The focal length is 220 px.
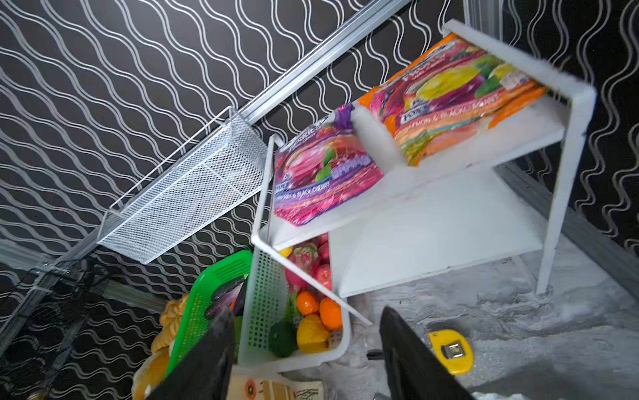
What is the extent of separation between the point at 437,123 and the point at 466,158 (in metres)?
0.04

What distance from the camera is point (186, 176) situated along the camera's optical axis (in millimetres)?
385

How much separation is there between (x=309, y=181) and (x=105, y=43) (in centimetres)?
43.7

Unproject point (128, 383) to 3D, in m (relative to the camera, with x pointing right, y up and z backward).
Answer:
(-0.569, -0.565, -0.708)

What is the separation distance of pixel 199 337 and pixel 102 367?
0.31 metres

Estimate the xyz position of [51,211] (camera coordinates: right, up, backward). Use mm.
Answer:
(-665, -42, -577)

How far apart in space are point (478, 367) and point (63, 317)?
1019mm

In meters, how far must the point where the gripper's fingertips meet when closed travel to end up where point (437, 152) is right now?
0.19

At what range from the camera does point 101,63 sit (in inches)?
15.68

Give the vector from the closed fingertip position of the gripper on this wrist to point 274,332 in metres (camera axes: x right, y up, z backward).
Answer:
(-0.076, -0.246, -0.417)

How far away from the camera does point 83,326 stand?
0.68 m

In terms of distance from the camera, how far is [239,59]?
1.348 feet

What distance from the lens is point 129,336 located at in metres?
0.77

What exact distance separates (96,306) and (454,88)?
107.0 cm

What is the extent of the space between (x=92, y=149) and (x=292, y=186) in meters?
0.52

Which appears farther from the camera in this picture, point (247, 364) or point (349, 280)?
point (247, 364)

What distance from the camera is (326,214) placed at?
0.24 meters

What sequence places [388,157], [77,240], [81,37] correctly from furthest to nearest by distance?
1. [77,240]
2. [81,37]
3. [388,157]

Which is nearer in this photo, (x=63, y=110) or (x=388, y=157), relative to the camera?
(x=388, y=157)

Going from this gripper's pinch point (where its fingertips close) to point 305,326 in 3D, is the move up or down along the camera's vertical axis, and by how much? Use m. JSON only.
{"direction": "down", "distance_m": 0.207}

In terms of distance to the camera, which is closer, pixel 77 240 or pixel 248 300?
pixel 248 300

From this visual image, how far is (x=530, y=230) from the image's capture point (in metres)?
0.28

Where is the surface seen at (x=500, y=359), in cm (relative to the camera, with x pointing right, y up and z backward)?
(29.6, -23.7, -34.2)

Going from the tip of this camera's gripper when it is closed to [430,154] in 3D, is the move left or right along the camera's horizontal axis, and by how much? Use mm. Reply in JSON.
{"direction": "right", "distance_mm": 109}

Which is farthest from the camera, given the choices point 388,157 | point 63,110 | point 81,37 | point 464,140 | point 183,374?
point 63,110

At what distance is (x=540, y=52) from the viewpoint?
0.33 metres

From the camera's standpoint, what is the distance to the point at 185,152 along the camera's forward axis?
518 mm
